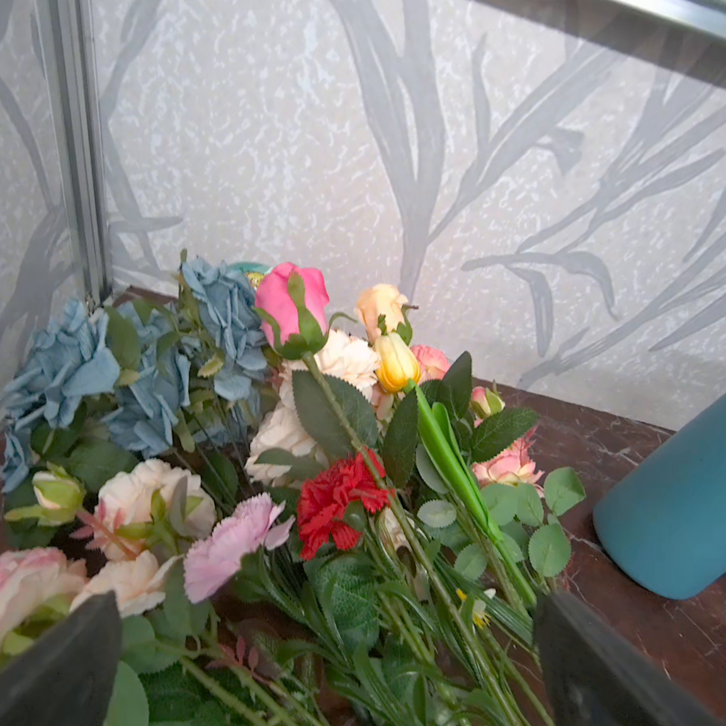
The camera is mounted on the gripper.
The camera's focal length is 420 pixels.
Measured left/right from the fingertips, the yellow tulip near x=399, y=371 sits 5 centimeters right.
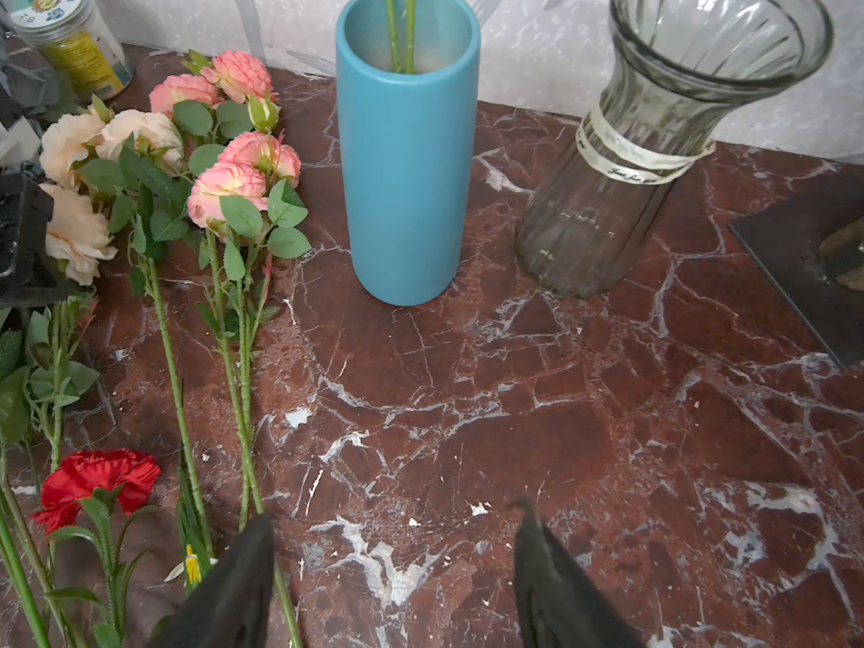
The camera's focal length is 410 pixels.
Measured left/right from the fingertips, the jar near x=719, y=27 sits 18 centimeters right.
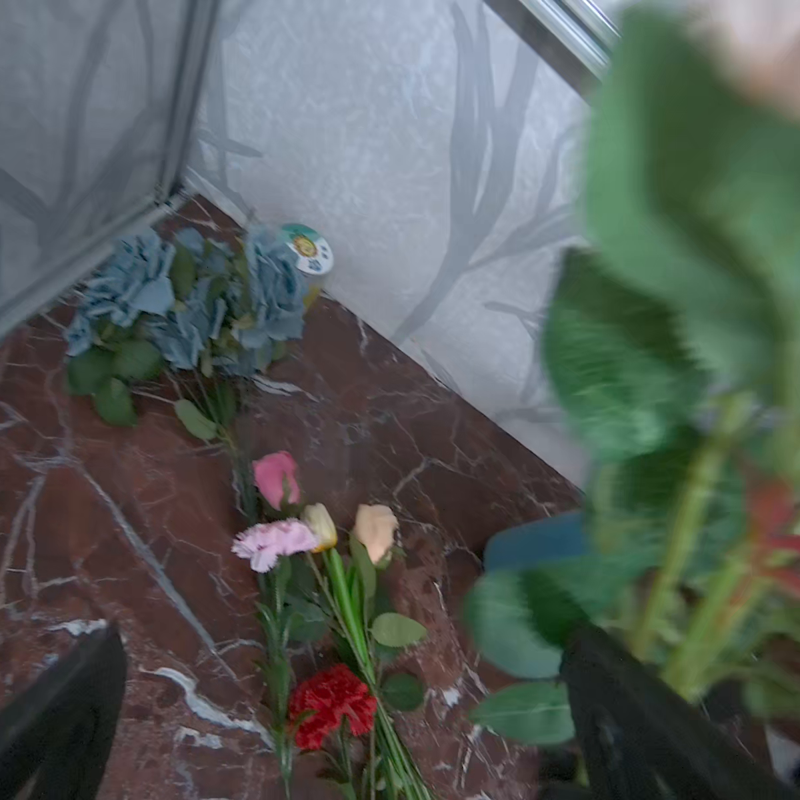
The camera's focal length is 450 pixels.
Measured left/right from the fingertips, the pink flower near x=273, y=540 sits 6 centimeters left.
